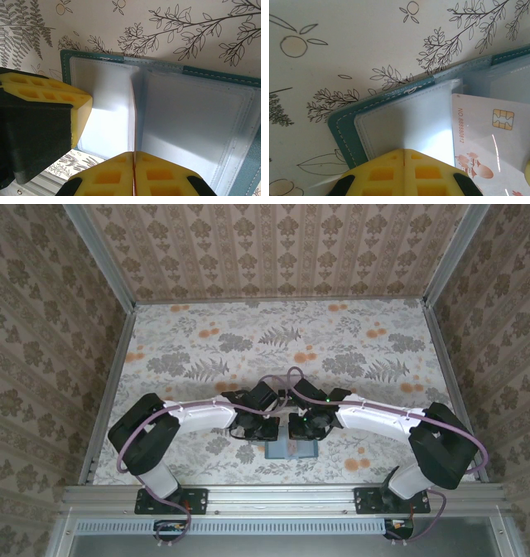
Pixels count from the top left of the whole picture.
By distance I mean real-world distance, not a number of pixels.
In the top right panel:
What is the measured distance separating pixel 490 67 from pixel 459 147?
5.4 centimetres

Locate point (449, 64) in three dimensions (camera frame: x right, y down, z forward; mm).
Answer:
(28, -19, 92)

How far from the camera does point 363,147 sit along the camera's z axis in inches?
3.24

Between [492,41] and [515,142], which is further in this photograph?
[492,41]

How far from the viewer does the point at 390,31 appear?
0.072 meters

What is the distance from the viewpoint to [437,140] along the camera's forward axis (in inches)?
3.97

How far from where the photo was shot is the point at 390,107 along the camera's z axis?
0.081 metres

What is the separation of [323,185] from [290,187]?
15 millimetres

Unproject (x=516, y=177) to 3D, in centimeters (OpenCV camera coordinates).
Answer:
(6.2, 4.2, 8.4)

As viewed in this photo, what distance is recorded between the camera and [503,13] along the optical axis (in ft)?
0.313

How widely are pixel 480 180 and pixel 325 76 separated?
0.111 metres

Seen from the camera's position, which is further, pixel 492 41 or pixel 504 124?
pixel 492 41

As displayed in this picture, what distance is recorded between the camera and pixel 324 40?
0.204 ft

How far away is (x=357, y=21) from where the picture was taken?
0.065 meters

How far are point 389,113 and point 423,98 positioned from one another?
2.1 centimetres

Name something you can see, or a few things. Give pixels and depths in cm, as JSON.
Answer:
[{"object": "wallet", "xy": [342, 126], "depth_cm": 7.5}, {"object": "card", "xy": [489, 139], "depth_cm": 8.5}]

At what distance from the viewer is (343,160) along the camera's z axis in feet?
0.279
